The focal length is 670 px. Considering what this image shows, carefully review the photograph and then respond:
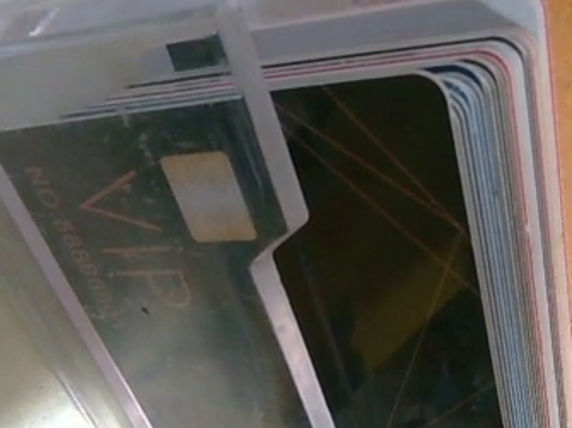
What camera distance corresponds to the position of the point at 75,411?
0.106m

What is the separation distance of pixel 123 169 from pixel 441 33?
1.54 inches

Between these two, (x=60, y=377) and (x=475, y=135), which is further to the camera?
(x=60, y=377)

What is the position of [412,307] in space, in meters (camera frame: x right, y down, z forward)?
(0.015, 0.011, 0.077)

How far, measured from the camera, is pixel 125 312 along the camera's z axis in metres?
0.095

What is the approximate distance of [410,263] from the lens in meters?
0.075

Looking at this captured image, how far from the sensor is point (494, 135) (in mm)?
66

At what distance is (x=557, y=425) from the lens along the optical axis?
84 mm

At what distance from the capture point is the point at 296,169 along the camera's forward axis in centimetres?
7.3

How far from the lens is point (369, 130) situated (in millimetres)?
69

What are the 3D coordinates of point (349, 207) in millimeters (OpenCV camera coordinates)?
(7, -1, 74)

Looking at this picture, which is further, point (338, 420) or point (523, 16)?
point (338, 420)

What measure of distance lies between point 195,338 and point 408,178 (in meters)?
0.039

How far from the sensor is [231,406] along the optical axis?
0.096 m

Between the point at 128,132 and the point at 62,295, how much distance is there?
0.109 ft

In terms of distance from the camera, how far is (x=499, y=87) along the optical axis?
65 millimetres

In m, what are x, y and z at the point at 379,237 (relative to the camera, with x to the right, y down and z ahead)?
(0.011, 0.003, 0.074)

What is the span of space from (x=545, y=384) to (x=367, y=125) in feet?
0.131

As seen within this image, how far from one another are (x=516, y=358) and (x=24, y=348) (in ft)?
0.224

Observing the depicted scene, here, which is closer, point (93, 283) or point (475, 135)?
point (475, 135)

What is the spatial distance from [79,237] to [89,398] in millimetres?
30
